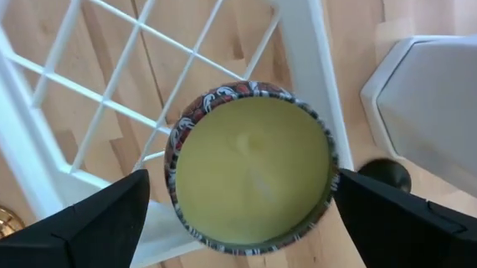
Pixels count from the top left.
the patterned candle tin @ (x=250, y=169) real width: 6 centimeters
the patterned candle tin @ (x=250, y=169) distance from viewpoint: 10 centimeters
